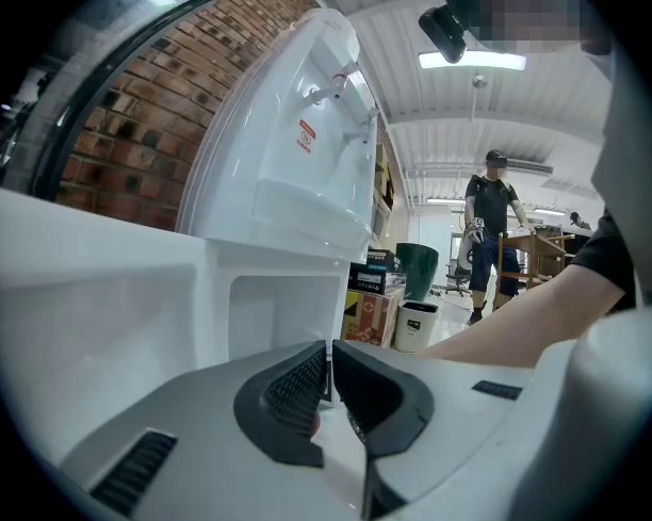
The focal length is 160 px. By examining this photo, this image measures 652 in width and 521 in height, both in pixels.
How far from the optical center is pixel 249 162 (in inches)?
4.22

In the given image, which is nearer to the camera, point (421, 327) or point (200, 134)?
point (200, 134)

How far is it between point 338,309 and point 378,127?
2.195 meters

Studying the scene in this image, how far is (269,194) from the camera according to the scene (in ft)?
0.400

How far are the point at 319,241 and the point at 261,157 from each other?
0.104m

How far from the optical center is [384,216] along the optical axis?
68.2 cm

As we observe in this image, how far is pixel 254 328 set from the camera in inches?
13.91

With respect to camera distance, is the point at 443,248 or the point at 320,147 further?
the point at 443,248

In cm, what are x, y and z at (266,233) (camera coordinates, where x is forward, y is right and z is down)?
(12.8, -4.9, -2.2)

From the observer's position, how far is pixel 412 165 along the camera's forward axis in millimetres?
3166

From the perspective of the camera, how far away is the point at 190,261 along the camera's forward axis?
0.085 metres

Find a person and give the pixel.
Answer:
[489,237]

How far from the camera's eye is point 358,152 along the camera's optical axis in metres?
0.305

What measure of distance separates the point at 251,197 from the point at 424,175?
433.0 centimetres

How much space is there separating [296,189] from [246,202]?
1.85 inches

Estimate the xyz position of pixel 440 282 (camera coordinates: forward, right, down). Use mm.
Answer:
(4146, 3399, 691)

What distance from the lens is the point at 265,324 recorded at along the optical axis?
0.381 metres

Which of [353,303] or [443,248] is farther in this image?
[443,248]
